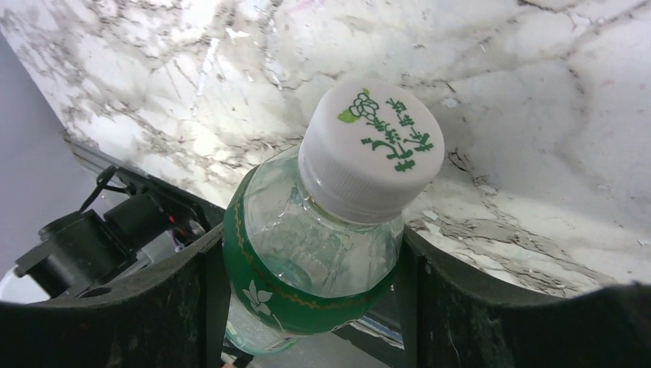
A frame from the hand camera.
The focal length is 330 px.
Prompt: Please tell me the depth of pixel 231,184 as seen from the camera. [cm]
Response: 30.8 centimeters.

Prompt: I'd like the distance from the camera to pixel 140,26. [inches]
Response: 9.8 inches.

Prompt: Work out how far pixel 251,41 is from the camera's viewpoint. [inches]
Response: 7.5 inches.

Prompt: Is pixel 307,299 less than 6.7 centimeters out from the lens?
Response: No.

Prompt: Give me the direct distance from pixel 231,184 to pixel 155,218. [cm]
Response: 17.8 centimeters.

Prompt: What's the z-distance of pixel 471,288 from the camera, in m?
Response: 0.073 meters.

